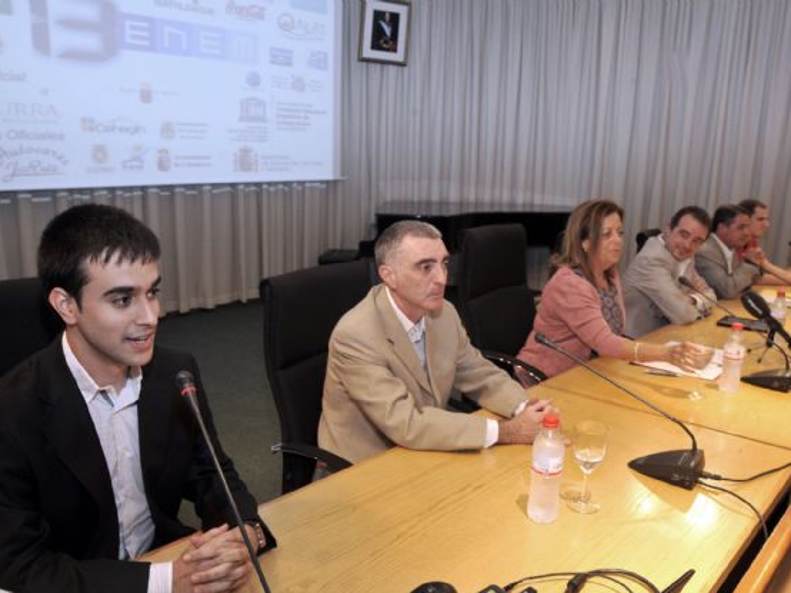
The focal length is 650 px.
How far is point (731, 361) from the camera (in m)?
2.10
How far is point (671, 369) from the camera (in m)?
2.31
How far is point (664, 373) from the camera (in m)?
2.28
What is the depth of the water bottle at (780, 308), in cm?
322.9
